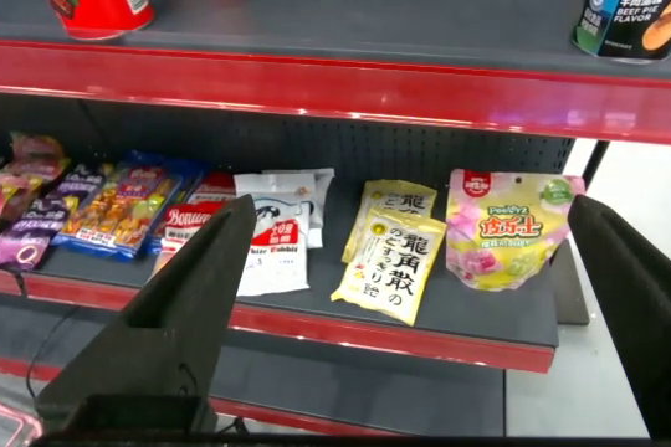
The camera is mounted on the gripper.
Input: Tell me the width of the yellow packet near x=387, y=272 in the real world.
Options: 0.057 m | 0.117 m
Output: 0.117 m
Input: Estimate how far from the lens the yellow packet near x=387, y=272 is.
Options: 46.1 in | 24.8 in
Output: 24.8 in
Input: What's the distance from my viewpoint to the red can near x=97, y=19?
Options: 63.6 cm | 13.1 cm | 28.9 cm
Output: 28.9 cm
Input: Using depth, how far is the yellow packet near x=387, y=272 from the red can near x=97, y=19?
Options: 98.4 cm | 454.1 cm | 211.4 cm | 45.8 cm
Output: 45.8 cm
